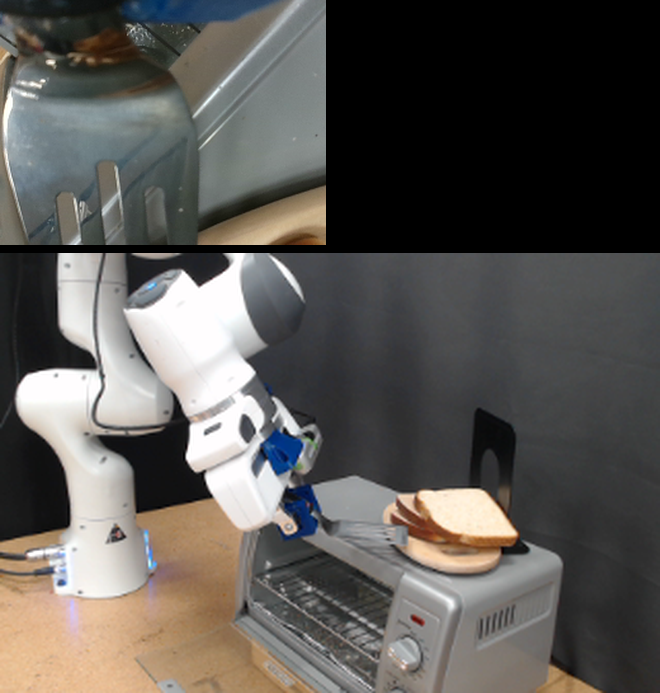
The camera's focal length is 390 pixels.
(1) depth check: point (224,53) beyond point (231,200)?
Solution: no
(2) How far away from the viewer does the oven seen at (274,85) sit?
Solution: Close to 12.3 cm.
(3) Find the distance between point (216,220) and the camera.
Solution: Depth: 14.6 cm.
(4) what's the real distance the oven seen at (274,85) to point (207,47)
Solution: Just about 2.5 cm.
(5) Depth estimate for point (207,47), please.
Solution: Somewhere near 12.7 cm.
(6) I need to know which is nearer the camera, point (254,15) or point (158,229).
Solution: Closer: point (254,15)
